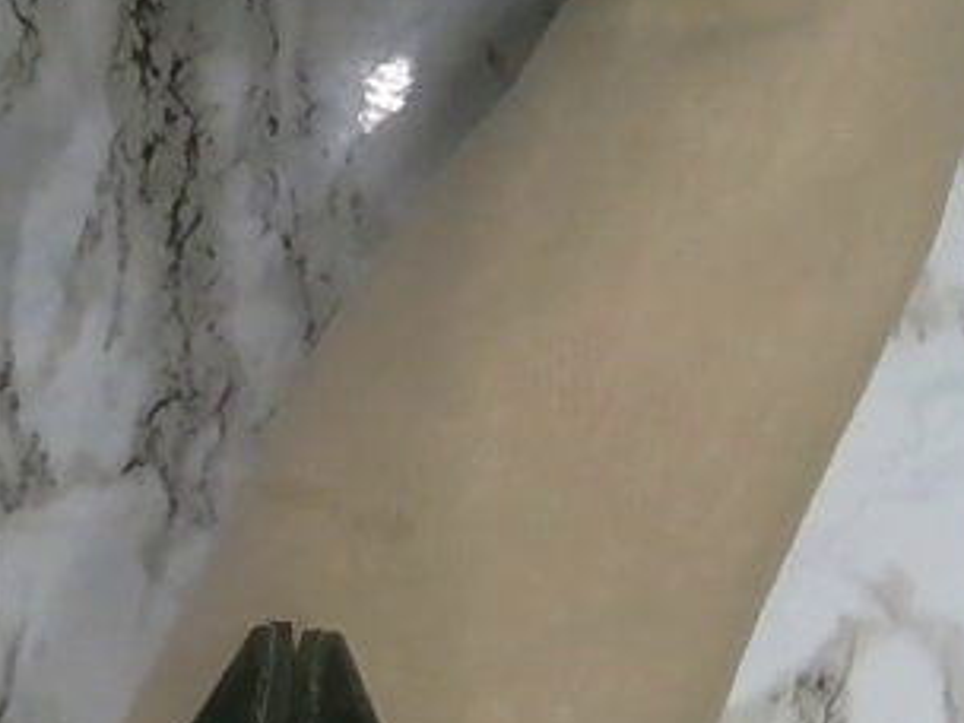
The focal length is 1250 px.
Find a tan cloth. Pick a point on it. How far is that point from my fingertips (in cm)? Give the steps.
Where the fingertips would meet: at (300, 660), depth ≈ 14.9 cm
Tan cloth: at (547, 458), depth ≈ 14.8 cm
Ahead = object depth - fingertip depth = 14.8 - 14.9 = -0.1 cm
Right of the fingertips ≈ 2.9 cm
Down from the fingertips ≈ -2.4 cm
Total distance = √(ahead² + right² + down²) = √((-0.1)² + 2.9² + (-2.4)²) = 3.8 cm
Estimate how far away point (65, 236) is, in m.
0.20
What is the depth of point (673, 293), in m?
0.15
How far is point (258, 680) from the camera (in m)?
0.12
